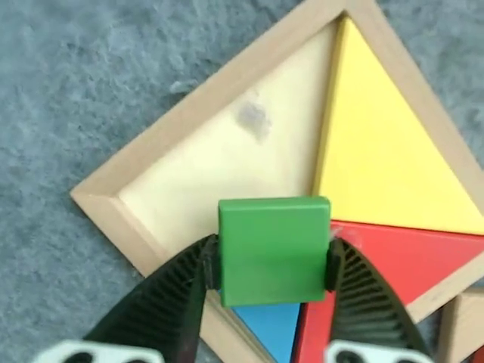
For a grab at the centre of this view, which way would the grab be too far relative to the yellow triangle at x=383, y=174, left or right?
[1] left
[2] right
Answer: 1
If the yellow triangle at x=383, y=174 got shoved toward the green square, would it move to the right from the camera's view?
[1] yes
[2] no
Answer: 2
Which direction, left or right from the camera's perspective, does the green square travel if someone pushes it directly toward the red triangle at x=414, y=259?
[1] left
[2] right
Answer: 2
If you pan a magnifier downward starting at the photo's top edge, which of the yellow triangle at x=383, y=174 or the red triangle at x=414, y=259 does it pass over first?
[1] the red triangle
[2] the yellow triangle
Answer: 2
Sorting the red triangle at x=414, y=259 and the yellow triangle at x=383, y=174 by pixel row counted from the top, smallest first, which ends up first in the list: the red triangle at x=414, y=259 or the yellow triangle at x=383, y=174?
[1] the yellow triangle
[2] the red triangle
Answer: 1
